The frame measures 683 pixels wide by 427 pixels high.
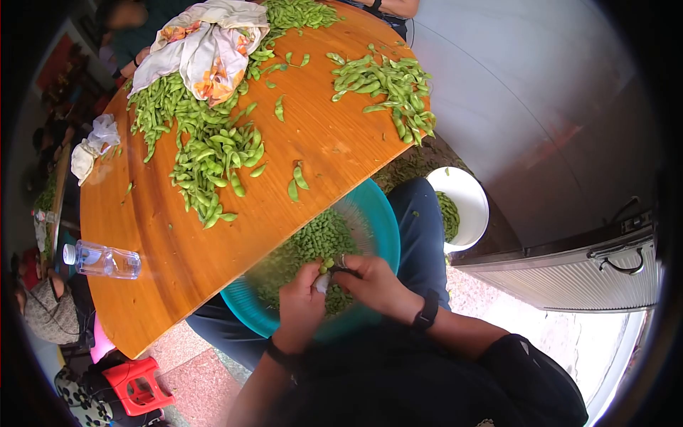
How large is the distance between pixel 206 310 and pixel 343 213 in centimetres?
44.3

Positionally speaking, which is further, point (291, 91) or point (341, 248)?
point (341, 248)

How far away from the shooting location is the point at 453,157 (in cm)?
124.6

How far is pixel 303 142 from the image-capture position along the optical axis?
0.338 m

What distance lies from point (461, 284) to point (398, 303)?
40.26 inches

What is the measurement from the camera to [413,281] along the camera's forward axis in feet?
1.460

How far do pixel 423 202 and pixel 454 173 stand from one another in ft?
1.353

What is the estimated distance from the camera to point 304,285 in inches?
11.60

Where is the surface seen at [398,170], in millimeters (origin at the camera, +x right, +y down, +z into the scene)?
(350, -244, 1197)

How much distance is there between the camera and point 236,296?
1.447ft

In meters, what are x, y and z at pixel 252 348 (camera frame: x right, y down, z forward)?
(-0.190, 0.302, 0.391)

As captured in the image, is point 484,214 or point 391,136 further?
point 484,214

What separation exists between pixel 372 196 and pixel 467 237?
0.602 metres

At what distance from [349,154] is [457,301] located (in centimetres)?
111.8

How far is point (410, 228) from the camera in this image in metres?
0.475

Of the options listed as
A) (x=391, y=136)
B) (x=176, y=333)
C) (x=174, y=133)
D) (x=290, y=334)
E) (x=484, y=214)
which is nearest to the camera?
(x=290, y=334)

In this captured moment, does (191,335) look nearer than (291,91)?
No

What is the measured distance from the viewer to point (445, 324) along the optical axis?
25.5cm

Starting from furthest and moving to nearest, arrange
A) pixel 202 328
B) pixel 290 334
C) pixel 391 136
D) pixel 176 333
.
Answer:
pixel 176 333
pixel 202 328
pixel 391 136
pixel 290 334

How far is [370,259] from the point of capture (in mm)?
305

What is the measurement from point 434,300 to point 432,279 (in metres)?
0.193

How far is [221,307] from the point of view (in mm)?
411

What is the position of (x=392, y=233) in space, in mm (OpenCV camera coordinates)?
(110, 40, 427)
